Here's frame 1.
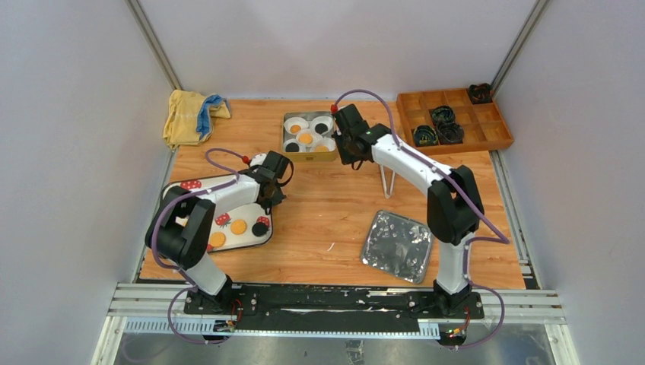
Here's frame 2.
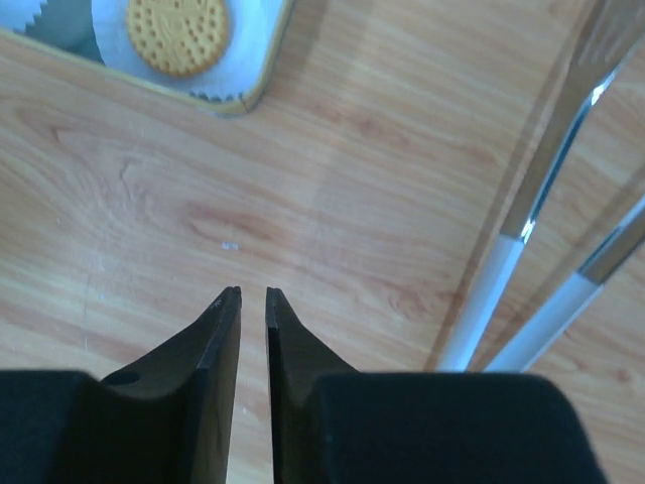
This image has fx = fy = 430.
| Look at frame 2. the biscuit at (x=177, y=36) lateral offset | left: 0.04 m |
